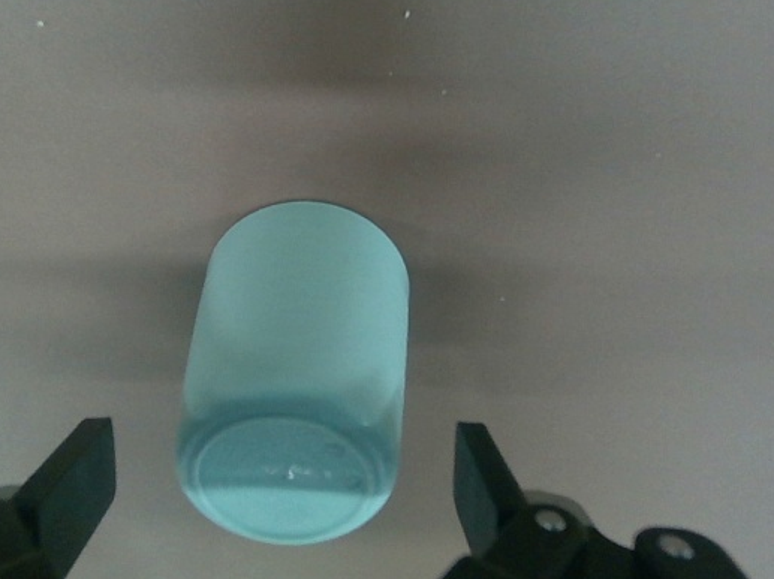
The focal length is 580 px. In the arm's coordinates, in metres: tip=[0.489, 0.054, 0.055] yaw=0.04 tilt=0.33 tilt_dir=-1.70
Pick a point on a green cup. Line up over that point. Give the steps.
Green cup: at (297, 374)
Where the gripper would land: (290, 435)
Offset right in the image: about 0.004 m
Offset up in the image: about 0.036 m
Image right, in the arm's axes = (cos(yaw), sin(yaw)) = (cos(0.04), sin(0.04)) = (0.999, 0.040)
Image up, in the arm's axes = (-sin(yaw), cos(yaw)) = (-0.040, 0.999)
Move = offset right * image right + offset up * image up = 0.004 * (0.999, 0.040) + 0.036 * (-0.040, 0.999) = (0.003, 0.036) m
Target = tip + move = (0.489, 0.054) + (0.003, 0.036) = (0.492, 0.090) m
Distance to move = sqrt(0.003^2 + 0.036^2) = 0.036 m
Lined up to begin with (within 0.02 m)? 0.036 >= 0.02, so no
